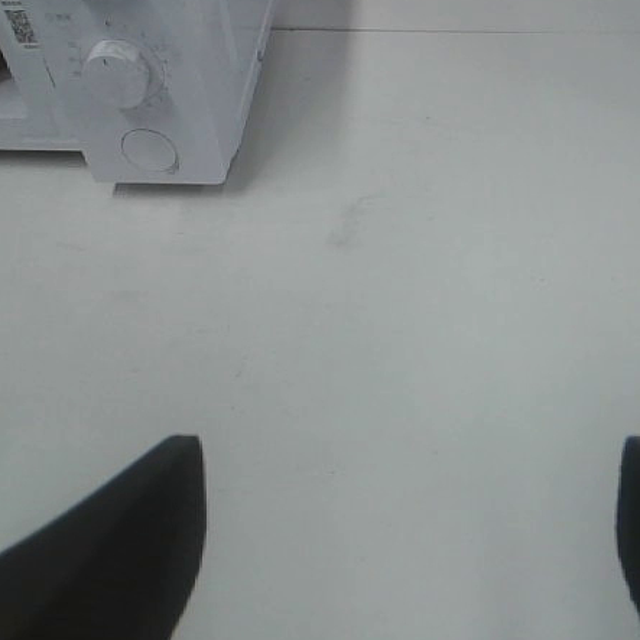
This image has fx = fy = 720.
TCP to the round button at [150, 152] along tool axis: 39.9 cm
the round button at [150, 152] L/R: left
